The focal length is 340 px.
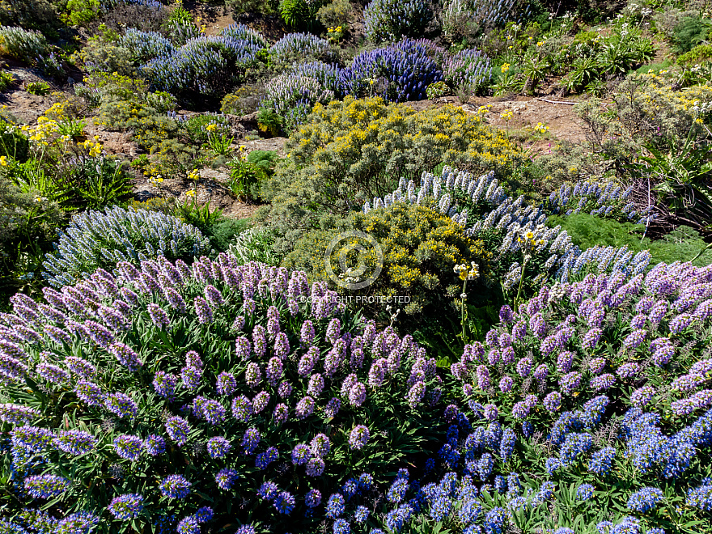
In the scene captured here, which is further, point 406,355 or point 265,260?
point 265,260

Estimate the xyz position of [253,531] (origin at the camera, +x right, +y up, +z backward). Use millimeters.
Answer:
(-738, -1911, -2486)

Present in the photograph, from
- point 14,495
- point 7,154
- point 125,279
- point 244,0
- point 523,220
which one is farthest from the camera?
point 244,0

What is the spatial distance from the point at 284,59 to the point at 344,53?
7.98 feet

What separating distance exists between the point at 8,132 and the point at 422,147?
9505mm

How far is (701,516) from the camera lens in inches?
98.7

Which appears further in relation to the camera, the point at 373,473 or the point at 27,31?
the point at 27,31

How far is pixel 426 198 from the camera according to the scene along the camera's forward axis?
5.11m

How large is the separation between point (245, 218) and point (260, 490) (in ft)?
18.9

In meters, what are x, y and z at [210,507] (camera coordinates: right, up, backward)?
(-1.09, -1.81, -2.59)

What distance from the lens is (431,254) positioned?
174 inches

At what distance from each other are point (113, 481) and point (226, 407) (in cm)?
91

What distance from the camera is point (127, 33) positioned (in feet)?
47.2

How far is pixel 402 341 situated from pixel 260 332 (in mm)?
1327

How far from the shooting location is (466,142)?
6078 millimetres

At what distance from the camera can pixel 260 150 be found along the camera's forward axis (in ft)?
31.1

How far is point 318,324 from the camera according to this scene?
357 cm

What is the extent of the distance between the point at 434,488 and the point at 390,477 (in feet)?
1.70

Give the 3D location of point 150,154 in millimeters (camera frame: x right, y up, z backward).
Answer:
(-5465, 2986, -9188)

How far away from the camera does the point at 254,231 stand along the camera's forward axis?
6.26 metres

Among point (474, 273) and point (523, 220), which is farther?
point (523, 220)

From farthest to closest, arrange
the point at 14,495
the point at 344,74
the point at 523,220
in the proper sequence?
1. the point at 344,74
2. the point at 523,220
3. the point at 14,495

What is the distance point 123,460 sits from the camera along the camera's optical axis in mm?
2553
